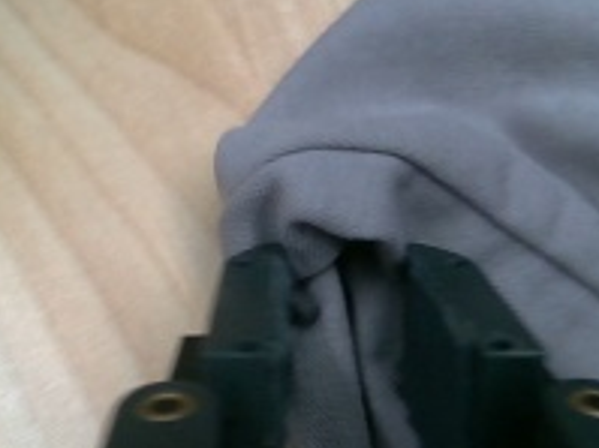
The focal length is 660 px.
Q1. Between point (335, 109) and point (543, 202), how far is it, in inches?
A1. 1.6in

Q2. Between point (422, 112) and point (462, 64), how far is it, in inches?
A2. 0.7in

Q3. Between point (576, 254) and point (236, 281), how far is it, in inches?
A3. 2.4in

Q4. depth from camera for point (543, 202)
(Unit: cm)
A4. 11.8cm

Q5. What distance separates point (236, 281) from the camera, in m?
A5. 0.087m

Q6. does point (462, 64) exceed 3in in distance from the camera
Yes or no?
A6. yes

